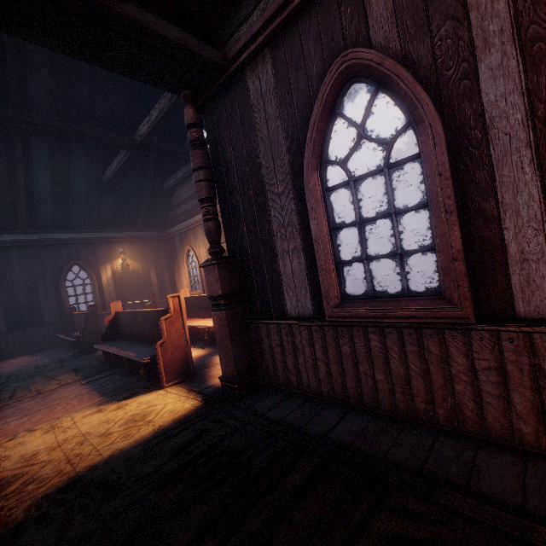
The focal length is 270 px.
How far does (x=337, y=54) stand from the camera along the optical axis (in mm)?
2355

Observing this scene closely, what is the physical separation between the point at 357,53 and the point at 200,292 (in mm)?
10712

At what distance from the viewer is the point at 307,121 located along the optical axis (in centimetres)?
264

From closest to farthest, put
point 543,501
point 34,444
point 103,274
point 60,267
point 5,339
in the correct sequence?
point 543,501 → point 34,444 → point 5,339 → point 60,267 → point 103,274

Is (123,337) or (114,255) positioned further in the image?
(114,255)

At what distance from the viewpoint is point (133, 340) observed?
5.38 metres

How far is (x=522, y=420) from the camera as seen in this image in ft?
5.85

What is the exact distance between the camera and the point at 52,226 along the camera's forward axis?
10.3m

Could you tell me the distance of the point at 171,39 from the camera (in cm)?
265

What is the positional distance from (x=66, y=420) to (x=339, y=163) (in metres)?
4.34

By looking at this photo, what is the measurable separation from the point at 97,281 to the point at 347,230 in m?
10.3

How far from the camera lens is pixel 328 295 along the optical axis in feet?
8.64

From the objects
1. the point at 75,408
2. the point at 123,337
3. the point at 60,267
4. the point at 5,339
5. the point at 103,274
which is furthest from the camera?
the point at 103,274

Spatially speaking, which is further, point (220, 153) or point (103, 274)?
point (103, 274)

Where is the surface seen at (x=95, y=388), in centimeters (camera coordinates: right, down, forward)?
(-292, 191, 450)

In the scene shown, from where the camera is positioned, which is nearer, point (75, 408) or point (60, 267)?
point (75, 408)

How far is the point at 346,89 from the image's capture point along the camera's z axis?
7.70 feet

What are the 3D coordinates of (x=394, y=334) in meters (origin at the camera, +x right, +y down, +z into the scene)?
(1.02, 0.52, 2.29)

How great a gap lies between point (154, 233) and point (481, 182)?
13.2m

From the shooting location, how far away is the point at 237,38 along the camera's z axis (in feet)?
9.92

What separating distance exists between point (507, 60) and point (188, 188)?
1142 cm

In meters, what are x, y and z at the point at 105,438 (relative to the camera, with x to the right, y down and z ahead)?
(-1.71, 1.69, 2.79)

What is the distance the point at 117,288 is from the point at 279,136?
11.2m
